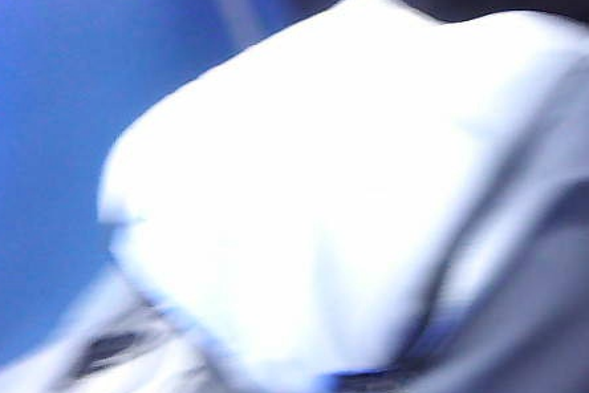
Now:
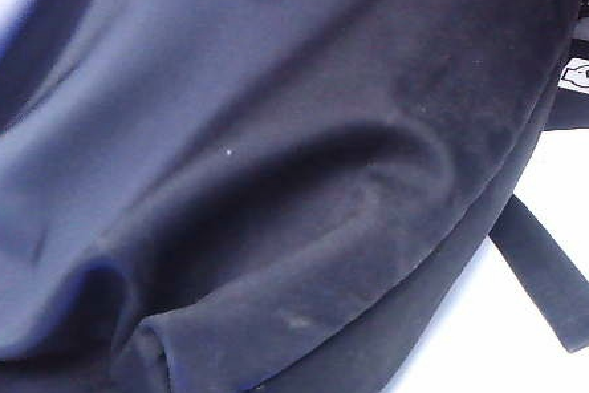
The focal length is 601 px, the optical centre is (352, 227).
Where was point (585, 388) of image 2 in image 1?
out of view
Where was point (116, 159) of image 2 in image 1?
[526, 390]
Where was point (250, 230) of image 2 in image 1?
out of view
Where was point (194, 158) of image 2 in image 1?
out of view
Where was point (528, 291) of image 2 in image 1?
out of view
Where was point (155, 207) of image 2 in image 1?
out of view
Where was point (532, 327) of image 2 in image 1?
out of view
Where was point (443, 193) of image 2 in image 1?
out of view
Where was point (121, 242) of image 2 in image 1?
out of view
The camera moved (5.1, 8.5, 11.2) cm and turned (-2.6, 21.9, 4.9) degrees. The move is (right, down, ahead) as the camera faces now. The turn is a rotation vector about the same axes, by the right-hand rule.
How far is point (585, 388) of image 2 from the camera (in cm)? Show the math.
In image 1: out of view, so can't triangulate
Estimated depth ≈ 25.4 cm
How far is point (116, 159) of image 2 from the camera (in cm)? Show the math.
In image 1: (526, 390)
Lens distortion: small
With the camera's turn undone = (526, 390) rotated by (2.6, -21.9, -4.9) degrees = (303, 350)
Parallax in y = 350 - 159 = 191 px
Pixels from centre = 350 - 227 = 123 px
Depth = (focal length × move down - pixels from centre × move ahead) / parallax = (601 × 8.5 - 123 × 11.2) / 191 = (5108.5 - 1377.6) / 191 = 3730.9 / 191 = 19.5 cm
